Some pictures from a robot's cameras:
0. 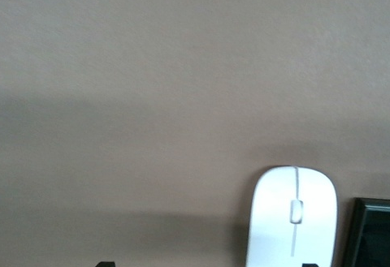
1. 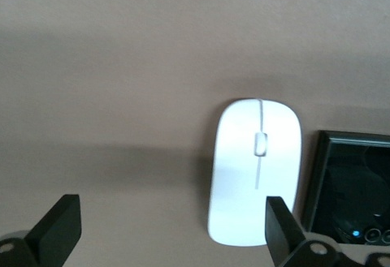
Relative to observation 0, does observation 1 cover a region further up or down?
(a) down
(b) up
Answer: a
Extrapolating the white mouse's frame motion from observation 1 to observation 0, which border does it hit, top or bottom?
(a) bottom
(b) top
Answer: a
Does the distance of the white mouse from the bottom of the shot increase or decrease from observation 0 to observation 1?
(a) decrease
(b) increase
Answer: b
